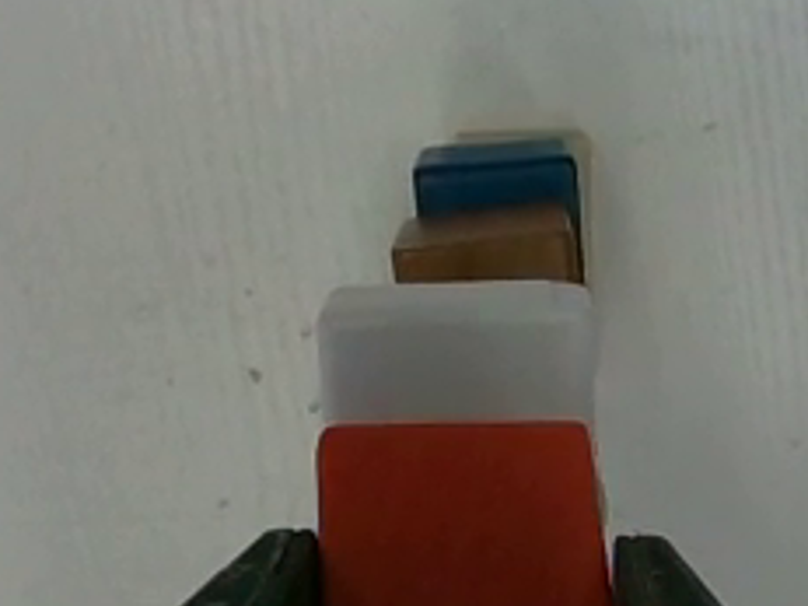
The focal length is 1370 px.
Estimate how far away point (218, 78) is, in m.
0.297
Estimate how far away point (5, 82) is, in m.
0.296
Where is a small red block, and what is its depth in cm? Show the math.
Position in the image: (463, 555)
Opposite edges: (324, 555), (603, 546)
Size in the image = √((603 − 324)² + (555 − 546)²) = 279 px
True size ≈ 2.9 cm
Distance = focal length × true size ÷ size in the image = 1370 × 2.9 ÷ 279 = 14.2 cm
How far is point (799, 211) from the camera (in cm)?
30.7
